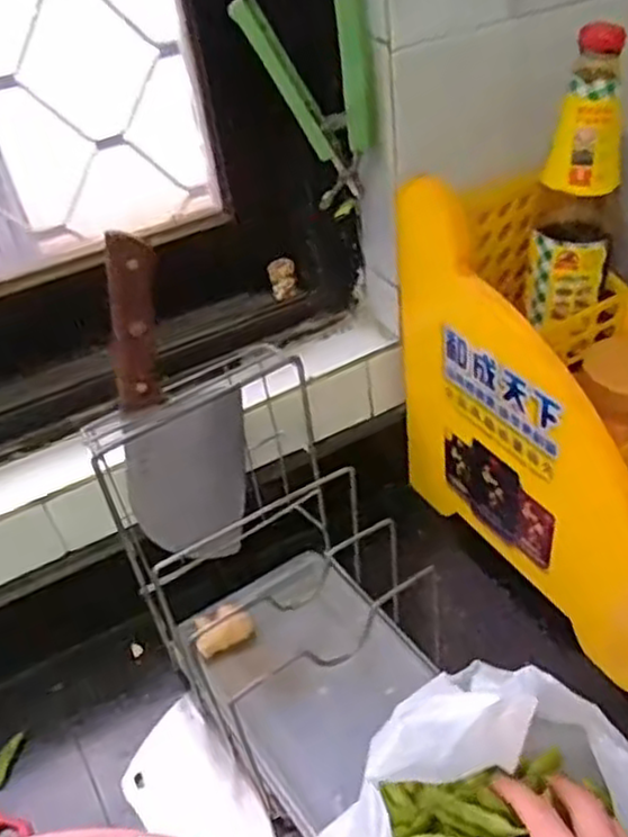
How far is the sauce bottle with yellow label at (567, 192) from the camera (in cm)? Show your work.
Endpoints: (602, 20), (560, 320)
True size ≈ 24.2 cm
Apparent size = sqrt((602 - 560)^2 + (320 - 20)^2) = 303 px
Focal length ≈ 790 px
Depth = focal length * true size / apparent size = 790 * 24.2 / 303 = 63.1 cm
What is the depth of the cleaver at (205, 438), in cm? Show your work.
Endpoints: (140, 239), (176, 552)
True size ≈ 23.5 cm
Apparent size = sqrt((176 - 140)^2 + (552 - 239)^2) = 315 px
Depth = focal length * true size / apparent size = 790 * 23.5 / 315 = 58.9 cm
